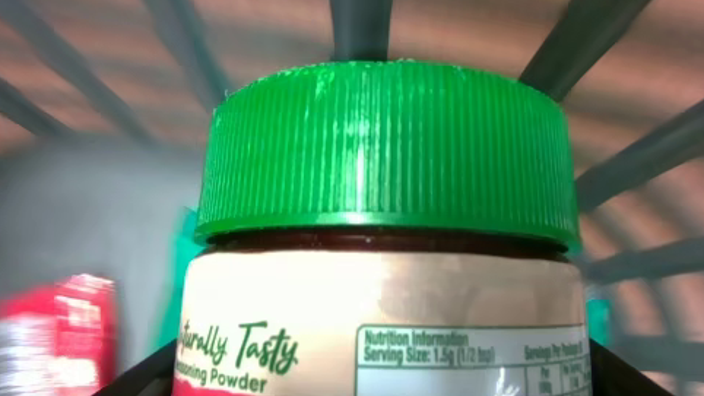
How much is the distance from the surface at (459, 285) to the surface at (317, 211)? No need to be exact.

21 mm.

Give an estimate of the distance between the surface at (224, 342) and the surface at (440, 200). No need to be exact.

35 mm.

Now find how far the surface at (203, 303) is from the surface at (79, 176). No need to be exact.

128 mm.

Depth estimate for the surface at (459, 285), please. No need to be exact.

61 mm.

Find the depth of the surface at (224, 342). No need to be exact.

66 mm.

